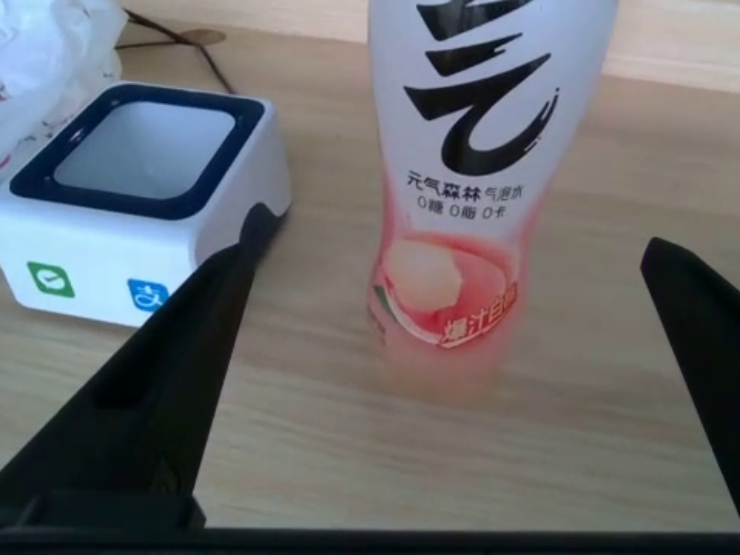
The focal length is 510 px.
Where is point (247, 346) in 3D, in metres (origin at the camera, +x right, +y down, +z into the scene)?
(-0.056, 0.032, 0.241)

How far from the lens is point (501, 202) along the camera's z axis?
0.142 meters

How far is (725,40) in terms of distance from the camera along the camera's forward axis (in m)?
0.422

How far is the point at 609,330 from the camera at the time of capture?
0.245 m

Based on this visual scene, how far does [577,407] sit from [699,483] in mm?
53

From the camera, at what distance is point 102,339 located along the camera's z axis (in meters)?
0.242

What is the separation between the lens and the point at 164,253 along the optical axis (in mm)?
209

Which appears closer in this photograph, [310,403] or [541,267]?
[310,403]

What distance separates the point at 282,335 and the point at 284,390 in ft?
0.101

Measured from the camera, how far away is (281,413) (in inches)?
8.48

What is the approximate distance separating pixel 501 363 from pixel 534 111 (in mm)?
138

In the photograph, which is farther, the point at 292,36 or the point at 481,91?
the point at 292,36

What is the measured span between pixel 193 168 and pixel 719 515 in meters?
0.259

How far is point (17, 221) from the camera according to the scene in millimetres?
218

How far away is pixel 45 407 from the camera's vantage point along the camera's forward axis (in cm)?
21.9

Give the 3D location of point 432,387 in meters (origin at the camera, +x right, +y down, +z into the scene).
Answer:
(0.028, 0.049, 0.223)

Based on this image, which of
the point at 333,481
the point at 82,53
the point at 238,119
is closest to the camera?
the point at 333,481

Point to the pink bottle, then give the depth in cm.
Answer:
[454,201], 14.3 cm
